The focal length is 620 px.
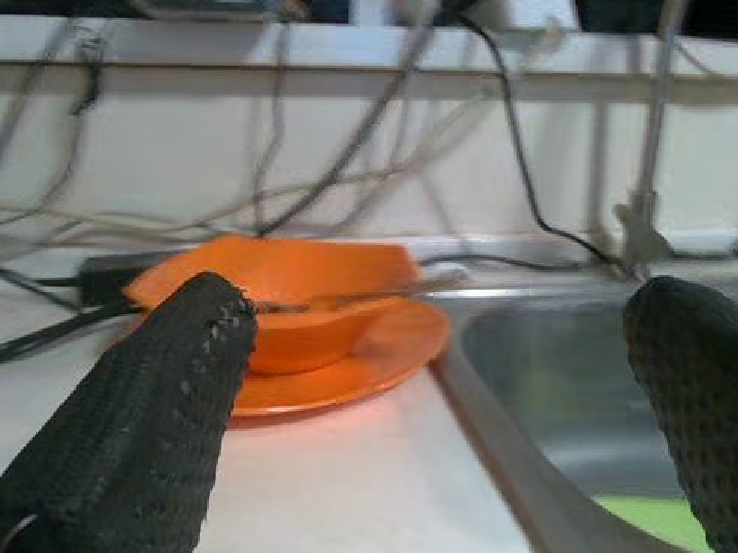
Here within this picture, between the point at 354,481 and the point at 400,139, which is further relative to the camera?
the point at 400,139

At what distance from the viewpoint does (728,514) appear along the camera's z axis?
0.07 m

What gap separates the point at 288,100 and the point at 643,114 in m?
0.38

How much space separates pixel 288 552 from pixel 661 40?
55.0 cm

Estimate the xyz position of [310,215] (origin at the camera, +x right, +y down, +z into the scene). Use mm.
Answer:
(-59, -62, 620)

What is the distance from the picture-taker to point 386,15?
60.9cm

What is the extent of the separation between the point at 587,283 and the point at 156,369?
58.4 centimetres

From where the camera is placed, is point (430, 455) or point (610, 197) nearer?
point (430, 455)

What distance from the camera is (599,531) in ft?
0.85

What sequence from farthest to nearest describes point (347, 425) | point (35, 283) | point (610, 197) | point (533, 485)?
point (610, 197)
point (35, 283)
point (347, 425)
point (533, 485)

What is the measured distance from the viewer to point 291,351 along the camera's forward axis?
38.0cm

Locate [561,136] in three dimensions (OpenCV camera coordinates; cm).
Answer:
(20.5, -14.9, 63.7)

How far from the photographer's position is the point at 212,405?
0.08m

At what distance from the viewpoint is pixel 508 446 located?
0.33 metres

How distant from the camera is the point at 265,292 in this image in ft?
1.60

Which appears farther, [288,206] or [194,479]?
[288,206]

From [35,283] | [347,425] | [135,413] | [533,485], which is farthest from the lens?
[35,283]

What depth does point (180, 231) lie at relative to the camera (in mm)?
585

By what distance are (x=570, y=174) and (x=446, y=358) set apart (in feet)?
1.03

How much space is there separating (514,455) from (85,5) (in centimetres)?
52.1

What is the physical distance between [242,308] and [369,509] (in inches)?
8.12

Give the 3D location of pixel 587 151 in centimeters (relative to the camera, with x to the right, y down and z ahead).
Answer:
(23.5, -13.4, 64.5)

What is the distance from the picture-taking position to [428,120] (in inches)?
24.04
